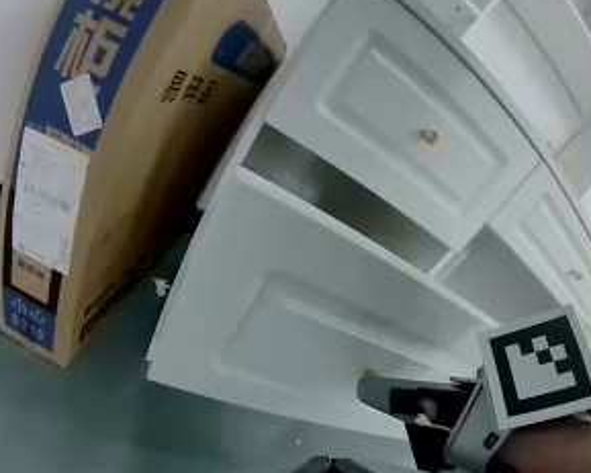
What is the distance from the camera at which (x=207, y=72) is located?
0.409m

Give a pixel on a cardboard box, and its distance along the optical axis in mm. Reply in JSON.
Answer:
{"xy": [125, 121], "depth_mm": 320}

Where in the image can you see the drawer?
[279, 316]

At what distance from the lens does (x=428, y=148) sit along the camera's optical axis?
0.420 metres

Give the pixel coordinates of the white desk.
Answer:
(485, 58)

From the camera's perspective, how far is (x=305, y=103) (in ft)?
1.277

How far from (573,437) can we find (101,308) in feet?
2.317

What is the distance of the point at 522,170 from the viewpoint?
1.434 feet

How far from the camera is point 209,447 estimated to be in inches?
19.81

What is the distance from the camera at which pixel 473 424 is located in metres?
0.168

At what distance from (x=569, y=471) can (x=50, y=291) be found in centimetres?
63.1

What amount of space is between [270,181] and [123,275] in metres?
0.375

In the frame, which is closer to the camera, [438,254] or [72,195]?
[72,195]

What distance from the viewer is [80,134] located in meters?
0.319

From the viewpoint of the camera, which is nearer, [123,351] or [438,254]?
[438,254]

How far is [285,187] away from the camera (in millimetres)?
447

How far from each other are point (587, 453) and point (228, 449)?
0.599 m

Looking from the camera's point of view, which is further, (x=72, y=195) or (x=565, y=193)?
(x=565, y=193)

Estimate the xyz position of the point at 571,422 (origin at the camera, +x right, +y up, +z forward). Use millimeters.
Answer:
(184, -114, 132)

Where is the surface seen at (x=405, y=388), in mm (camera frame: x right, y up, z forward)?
(96, -129, 234)
